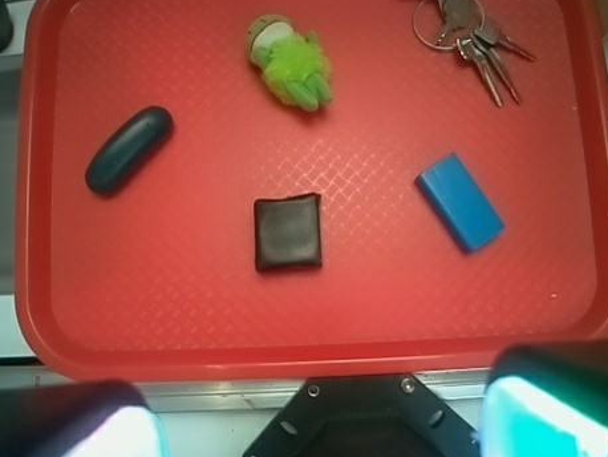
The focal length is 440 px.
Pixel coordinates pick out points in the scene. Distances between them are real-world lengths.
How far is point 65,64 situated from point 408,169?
0.829ft

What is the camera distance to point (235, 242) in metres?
0.291

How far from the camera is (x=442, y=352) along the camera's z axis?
0.266 m

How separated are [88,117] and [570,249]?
0.344 m

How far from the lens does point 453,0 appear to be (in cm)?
30.7

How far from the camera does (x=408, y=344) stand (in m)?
0.274

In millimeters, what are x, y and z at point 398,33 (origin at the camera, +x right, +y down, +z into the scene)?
(67, -138, 311)

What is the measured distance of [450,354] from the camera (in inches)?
10.43

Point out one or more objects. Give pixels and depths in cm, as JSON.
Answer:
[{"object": "plastic pickle", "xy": [128, 150], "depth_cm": 28.6}, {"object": "red tray", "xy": [324, 342], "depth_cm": 28.0}, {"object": "black block", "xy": [288, 233], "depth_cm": 27.8}]

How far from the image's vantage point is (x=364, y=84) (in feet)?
1.004

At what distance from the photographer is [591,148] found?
29.1 cm

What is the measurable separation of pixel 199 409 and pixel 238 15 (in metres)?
0.271

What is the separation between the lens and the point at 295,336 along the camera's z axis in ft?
0.923

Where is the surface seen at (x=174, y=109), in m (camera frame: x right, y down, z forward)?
(-0.089, -0.081, 0.307)

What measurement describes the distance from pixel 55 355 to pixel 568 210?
13.87 inches
